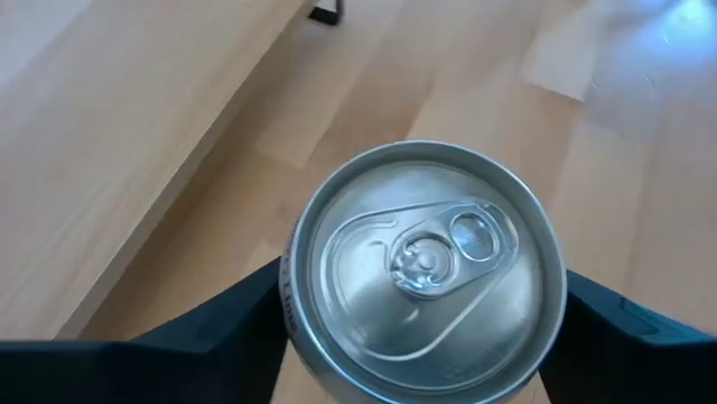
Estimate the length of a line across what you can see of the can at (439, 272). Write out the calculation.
Physical span ≈ 5.8 cm
Edges: (280, 272), (565, 272)
Span in pixels = 565 − 280 = 285 px
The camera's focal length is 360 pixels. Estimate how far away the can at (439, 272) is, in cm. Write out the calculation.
Depth = focal length × physical span / span in pixels = 360 × 5.8 / 285 = 7.3 cm
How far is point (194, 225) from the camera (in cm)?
20.4
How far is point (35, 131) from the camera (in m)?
0.176
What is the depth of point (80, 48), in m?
0.196
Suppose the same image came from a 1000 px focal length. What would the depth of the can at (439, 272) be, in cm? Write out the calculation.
Depth = focal length × physical span / span in pixels = 1000 × 5.8 / 285 = 20.4 cm
